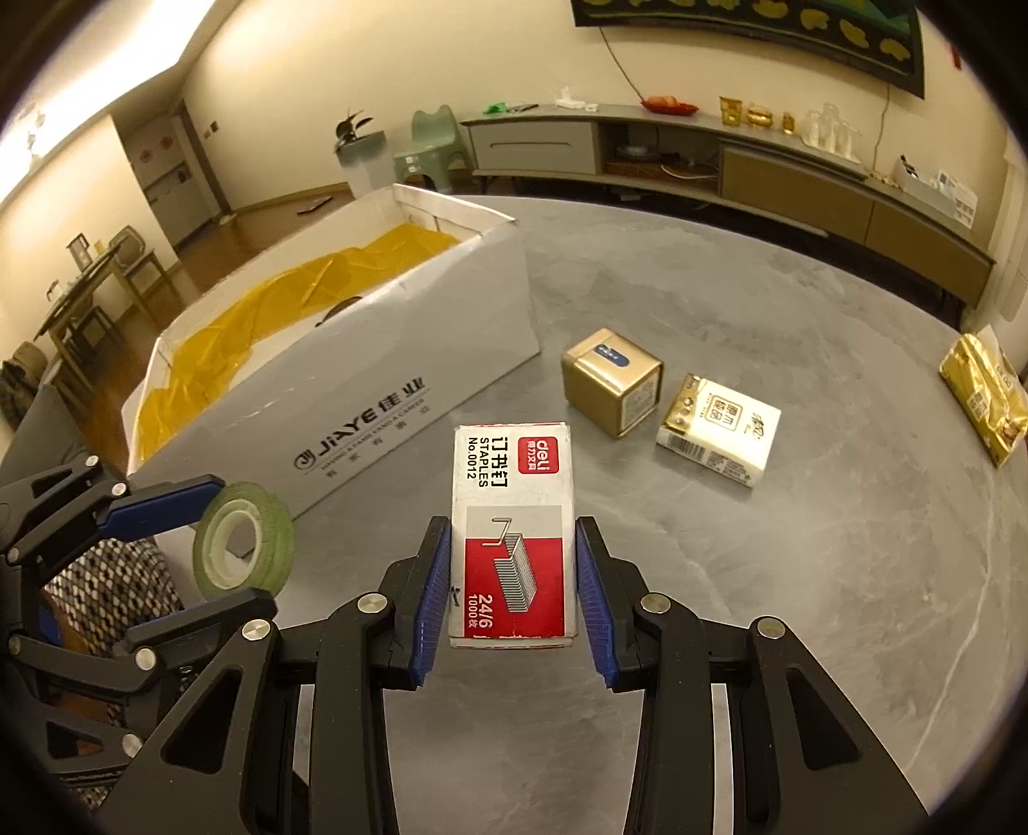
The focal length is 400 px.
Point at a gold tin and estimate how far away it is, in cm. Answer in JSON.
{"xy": [614, 379], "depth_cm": 23.4}
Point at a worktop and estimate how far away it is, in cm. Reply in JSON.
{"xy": [804, 579], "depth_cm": 17.6}
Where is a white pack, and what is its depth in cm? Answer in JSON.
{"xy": [720, 430], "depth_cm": 22.2}
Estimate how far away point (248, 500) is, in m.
0.118
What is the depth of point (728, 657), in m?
0.063
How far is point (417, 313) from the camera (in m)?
0.231
